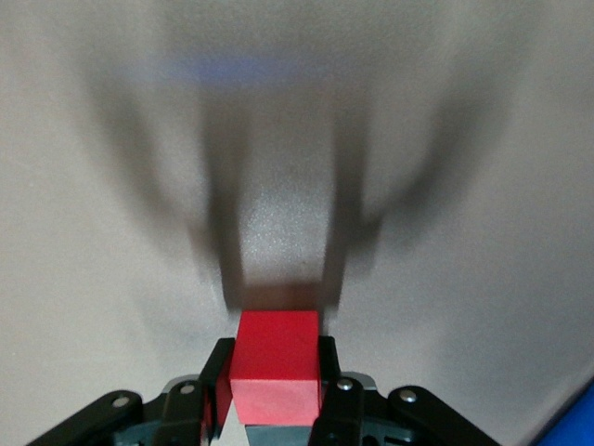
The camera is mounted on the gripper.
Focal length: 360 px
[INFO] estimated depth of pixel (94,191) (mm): 138
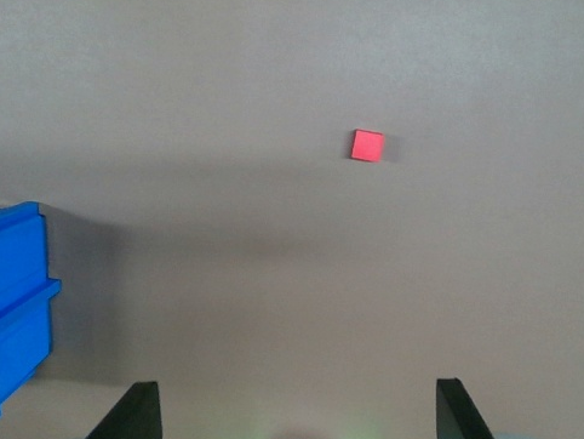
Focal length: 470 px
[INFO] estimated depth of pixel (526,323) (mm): 658
